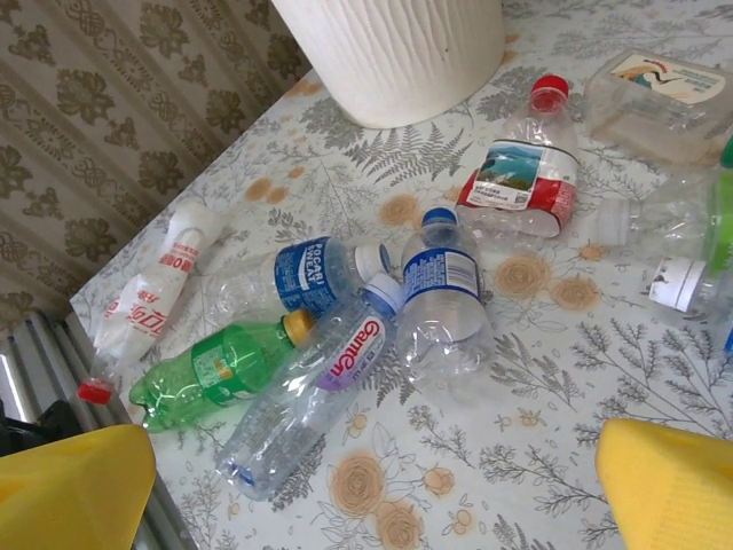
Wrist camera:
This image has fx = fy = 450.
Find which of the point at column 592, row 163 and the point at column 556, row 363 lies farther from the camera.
the point at column 592, row 163
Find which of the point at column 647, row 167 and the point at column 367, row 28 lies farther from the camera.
the point at column 367, row 28
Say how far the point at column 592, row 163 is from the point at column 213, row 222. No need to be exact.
~40 centimeters
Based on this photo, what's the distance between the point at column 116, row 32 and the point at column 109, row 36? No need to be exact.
~1 centimeter
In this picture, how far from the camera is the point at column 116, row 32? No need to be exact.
~58 centimeters
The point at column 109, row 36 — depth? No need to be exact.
~58 centimeters
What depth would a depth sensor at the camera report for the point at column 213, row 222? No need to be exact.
~52 centimeters
